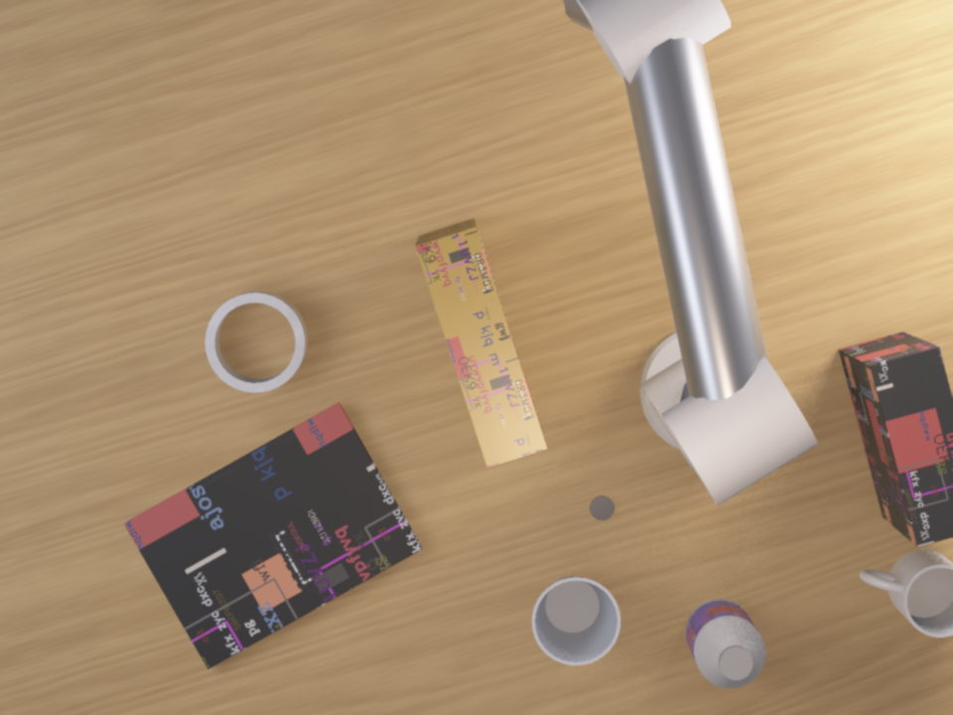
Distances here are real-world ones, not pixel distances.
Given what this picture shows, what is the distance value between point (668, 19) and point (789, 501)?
0.560 meters

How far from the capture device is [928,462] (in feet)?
8.339

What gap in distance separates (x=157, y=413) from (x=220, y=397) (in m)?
0.063

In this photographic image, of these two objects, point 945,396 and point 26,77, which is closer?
point 945,396

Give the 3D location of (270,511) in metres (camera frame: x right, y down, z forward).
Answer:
(-0.197, 0.147, 2.732)

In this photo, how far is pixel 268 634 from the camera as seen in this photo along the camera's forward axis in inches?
107.91

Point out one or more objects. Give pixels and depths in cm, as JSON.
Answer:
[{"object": "coin", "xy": [602, 507], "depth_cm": 275.2}, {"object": "box", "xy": [480, 344], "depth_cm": 244.8}]

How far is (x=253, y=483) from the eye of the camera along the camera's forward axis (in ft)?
8.958

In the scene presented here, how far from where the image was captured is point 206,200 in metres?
2.730

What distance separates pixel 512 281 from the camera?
273.8 centimetres

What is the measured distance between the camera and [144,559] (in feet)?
8.973

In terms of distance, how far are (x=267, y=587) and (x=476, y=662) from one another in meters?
0.215

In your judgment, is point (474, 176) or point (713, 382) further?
point (474, 176)

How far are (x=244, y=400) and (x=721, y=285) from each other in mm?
546

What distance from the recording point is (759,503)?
2755mm

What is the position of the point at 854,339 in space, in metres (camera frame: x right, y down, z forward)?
(0.362, -0.018, 2.744)

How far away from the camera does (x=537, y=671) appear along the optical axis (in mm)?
2766
